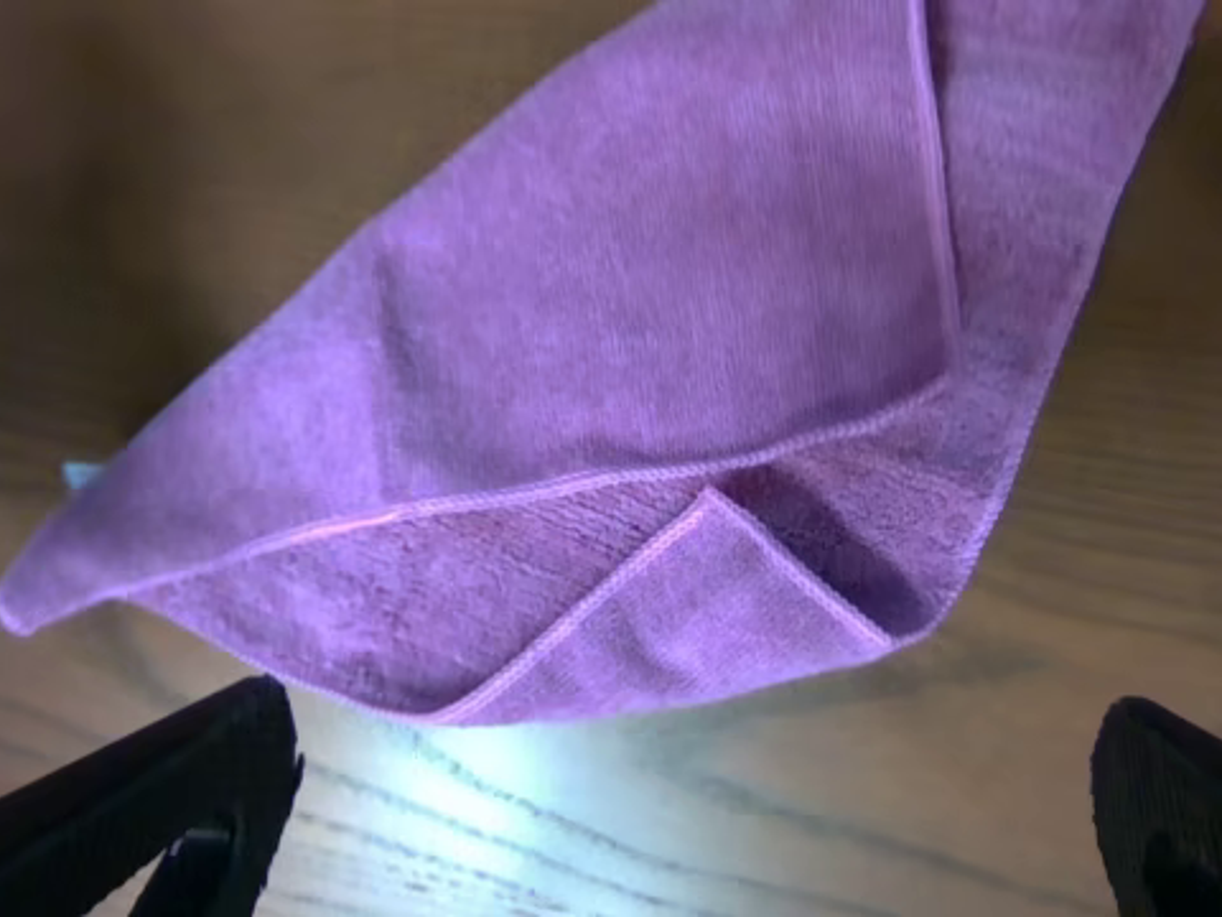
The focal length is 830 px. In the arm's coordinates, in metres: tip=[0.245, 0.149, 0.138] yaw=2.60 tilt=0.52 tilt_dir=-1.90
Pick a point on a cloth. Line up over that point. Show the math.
Cloth: at (581, 475)
Going straight down, the gripper lands at: (745, 626)
Error right in the image ≈ -0.049 m
Error up in the image ≈ 0.041 m
Image right, in the arm's axes = (cos(yaw), sin(yaw)) = (cos(2.60), sin(2.60)) = (-0.857, 0.516)
Image up, in the arm's axes = (-sin(yaw), cos(yaw)) = (-0.516, -0.857)
Move = error right × image right + error up × image up = -0.049 × (-0.857, 0.516) + 0.041 × (-0.516, -0.857) = (0.021, -0.060) m
New position = tip + move = (0.245, 0.149) + (0.021, -0.060) = (0.266, 0.089) m
Distance to move = √(0.021² + (-0.060)²) = 0.064 m
Lined up already (within 0.02 m)? 0.064 ≥ 0.02, so no
